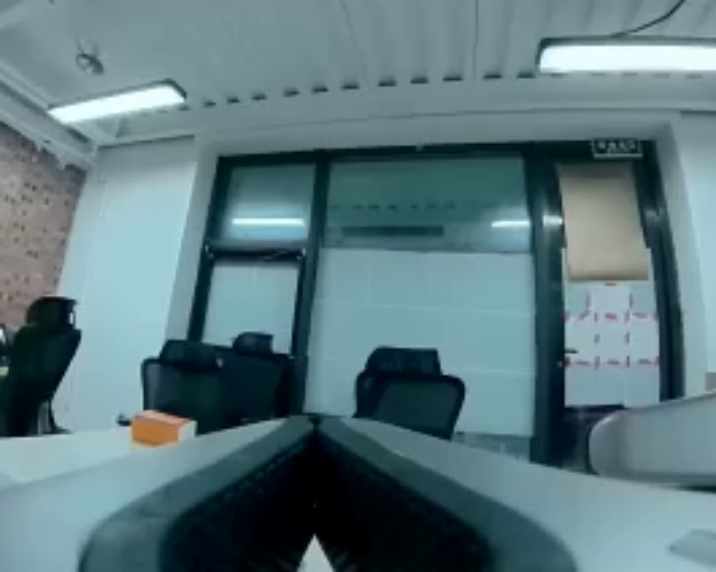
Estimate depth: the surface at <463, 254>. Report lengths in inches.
About 110.9 inches
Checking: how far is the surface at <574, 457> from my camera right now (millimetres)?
About 2422 millimetres
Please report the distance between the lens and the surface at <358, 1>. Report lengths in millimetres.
About 1882 millimetres
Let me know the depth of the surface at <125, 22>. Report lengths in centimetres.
About 195.6 centimetres
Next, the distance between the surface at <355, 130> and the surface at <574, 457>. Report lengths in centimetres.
About 265.2 centimetres
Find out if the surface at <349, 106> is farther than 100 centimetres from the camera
Yes
